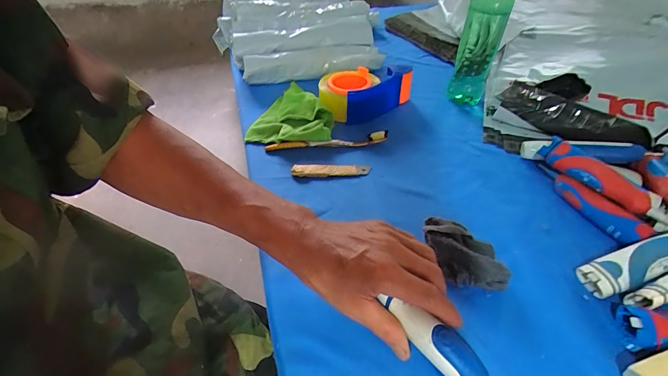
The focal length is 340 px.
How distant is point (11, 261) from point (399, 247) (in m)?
0.27

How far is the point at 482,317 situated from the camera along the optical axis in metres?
0.32

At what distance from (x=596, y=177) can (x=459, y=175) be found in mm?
156

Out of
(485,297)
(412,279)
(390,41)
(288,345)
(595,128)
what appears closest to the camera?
(412,279)

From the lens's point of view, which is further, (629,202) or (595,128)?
(595,128)

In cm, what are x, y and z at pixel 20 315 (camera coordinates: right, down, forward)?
(-20.9, 8.5, 22.4)

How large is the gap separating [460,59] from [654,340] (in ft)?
1.57

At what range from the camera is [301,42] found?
0.67 m

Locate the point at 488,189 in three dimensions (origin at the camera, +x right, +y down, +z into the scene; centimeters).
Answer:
(20.6, 0.2, 44.9)

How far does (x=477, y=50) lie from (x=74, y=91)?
0.57 metres

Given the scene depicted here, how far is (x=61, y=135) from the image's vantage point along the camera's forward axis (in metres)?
0.27

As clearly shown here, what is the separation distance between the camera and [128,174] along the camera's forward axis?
0.32m

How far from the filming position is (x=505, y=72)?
0.65 metres

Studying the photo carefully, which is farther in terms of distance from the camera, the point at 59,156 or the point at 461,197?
the point at 461,197

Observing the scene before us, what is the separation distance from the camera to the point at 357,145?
514mm

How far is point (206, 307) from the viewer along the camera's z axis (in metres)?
0.42

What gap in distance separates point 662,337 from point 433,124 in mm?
377

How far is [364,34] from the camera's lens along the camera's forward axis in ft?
2.26

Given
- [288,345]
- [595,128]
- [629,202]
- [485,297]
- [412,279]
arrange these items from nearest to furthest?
[412,279], [288,345], [485,297], [629,202], [595,128]

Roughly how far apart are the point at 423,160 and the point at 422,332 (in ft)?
0.89

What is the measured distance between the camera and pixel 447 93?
2.022 feet

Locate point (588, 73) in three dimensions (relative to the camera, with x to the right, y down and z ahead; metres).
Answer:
(0.454, -0.204, 0.599)

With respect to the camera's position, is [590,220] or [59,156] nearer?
[59,156]
